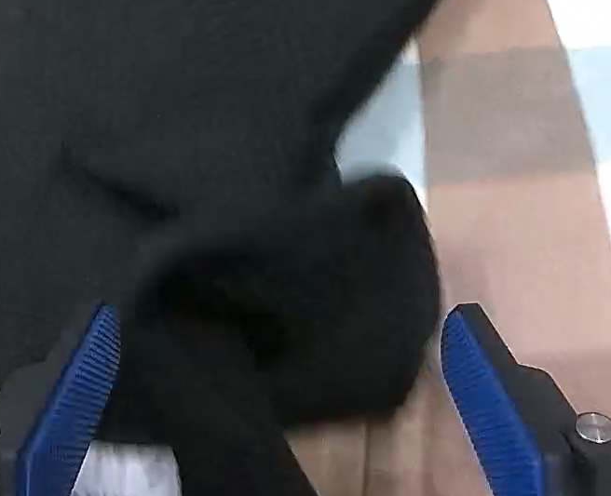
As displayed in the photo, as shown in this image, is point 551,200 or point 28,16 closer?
point 551,200

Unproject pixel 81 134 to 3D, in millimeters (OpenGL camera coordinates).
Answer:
(-105, 52, -252)

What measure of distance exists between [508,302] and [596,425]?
0.344 ft

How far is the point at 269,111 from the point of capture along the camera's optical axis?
0.23 m

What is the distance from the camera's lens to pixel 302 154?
22.0 cm

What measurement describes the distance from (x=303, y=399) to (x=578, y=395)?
86 millimetres

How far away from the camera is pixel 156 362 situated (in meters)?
0.15

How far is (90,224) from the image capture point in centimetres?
23.1

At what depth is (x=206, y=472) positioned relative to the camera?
0.14 m

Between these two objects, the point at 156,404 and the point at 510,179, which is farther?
the point at 510,179

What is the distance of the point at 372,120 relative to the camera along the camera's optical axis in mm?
236

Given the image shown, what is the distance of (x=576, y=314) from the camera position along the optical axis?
6.80 inches

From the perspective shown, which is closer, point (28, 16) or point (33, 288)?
point (33, 288)

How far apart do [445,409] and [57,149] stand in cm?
20.5

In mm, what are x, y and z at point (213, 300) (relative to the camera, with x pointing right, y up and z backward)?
(-27, -16, -168)

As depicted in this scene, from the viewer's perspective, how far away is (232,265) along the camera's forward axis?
0.548 feet

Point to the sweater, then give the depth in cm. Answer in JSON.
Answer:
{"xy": [115, 52], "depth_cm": 27.8}

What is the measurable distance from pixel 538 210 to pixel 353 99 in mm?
90
